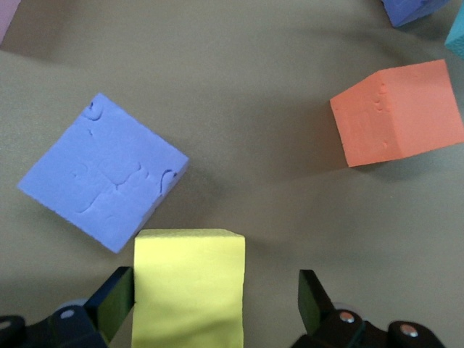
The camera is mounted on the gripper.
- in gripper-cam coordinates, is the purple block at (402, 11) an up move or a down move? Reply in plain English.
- To face the purple block at (402, 11) head-on, the arm should shift in its camera frame up.
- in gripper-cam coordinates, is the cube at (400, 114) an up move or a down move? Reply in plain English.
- To face the cube at (400, 114) head-on, the arm should shift in its camera frame up.
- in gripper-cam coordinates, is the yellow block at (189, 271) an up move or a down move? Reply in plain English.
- To face the yellow block at (189, 271) head-on, the arm should shift in its camera frame up.
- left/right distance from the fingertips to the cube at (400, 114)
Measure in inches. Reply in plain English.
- Measured left/right from the fingertips, the cube at (400, 114) sits 4.8 inches to the right.
